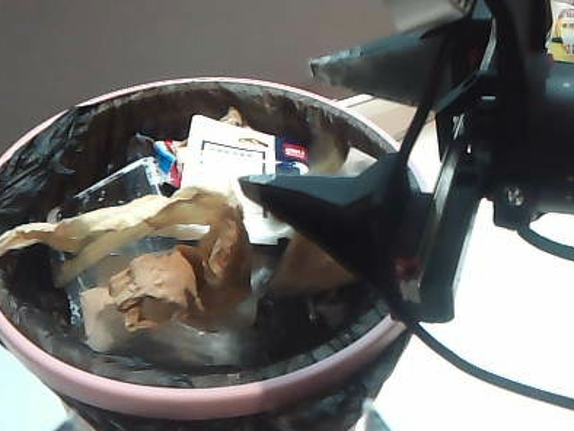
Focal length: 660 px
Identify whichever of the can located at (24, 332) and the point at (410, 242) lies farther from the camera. The can located at (24, 332) is the farther one.
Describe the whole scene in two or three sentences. A round trash can with a pink rim and a black liner holds crumpled brown paper, clear plastic and a white item with printing on it. A black gripper with pointed fingers reaches over it from the right, with a dark cable hanging down. The surface on the right is bright white, and the background at the top is a plain greyish brown.
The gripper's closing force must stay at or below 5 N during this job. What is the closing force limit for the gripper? 5 N
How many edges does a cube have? 12 edges
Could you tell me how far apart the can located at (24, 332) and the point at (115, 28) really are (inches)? I get 16.2 inches.
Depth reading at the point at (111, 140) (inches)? That's 17.1 inches.
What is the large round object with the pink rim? It is a trash can with a black liner.
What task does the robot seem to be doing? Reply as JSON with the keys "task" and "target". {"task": "putting something into or taking something out of a trash can", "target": "trash can"}
